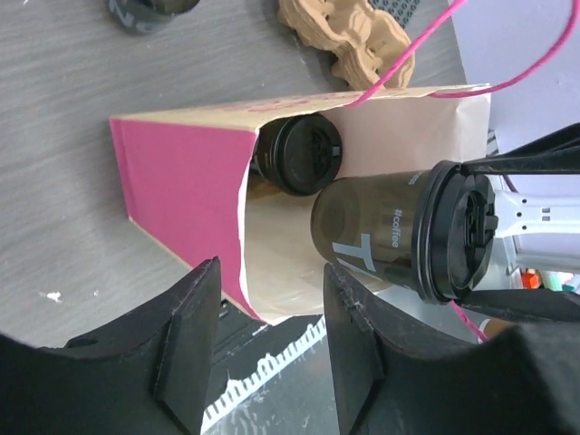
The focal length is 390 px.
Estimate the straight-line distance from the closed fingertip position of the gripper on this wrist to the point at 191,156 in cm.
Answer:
10.3

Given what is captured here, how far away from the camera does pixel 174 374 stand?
0.262 ft

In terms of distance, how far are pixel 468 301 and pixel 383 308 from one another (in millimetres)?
170

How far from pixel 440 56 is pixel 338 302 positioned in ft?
2.45

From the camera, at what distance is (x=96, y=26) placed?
39.9cm

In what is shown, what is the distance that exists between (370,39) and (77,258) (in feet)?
1.56

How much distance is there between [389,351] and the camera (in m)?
0.07

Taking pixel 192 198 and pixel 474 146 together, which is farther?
pixel 474 146

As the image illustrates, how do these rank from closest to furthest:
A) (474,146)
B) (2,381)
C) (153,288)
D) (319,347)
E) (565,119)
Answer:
(2,381), (474,146), (153,288), (319,347), (565,119)

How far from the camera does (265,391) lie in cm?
51.9

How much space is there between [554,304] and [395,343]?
20.3 cm

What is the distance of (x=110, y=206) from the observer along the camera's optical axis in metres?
0.41

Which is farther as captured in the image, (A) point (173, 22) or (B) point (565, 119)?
(B) point (565, 119)

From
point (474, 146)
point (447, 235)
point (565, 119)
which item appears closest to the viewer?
point (447, 235)

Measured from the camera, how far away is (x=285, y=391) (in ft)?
1.76

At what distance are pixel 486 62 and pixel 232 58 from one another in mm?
534

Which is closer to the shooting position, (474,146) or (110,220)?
(474,146)

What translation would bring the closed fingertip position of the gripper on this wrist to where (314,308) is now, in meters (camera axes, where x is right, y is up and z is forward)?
(0.023, -0.039, 0.100)

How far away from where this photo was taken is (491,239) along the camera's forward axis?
0.26m

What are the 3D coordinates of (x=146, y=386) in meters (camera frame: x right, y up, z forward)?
(-0.024, -0.028, 0.064)

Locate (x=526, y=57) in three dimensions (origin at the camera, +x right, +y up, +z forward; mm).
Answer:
(425, 287, 712)

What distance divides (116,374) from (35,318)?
399 mm

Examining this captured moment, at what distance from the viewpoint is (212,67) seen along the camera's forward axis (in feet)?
1.55

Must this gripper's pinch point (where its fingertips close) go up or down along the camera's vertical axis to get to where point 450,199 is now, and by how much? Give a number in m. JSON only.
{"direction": "up", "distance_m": 0.028}

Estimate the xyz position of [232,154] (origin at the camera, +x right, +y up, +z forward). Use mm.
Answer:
(-27, 29, 181)

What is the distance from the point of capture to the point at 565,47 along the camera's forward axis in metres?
0.67

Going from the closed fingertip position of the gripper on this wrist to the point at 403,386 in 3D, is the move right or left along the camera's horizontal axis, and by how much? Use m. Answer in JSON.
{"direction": "right", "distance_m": 0.024}
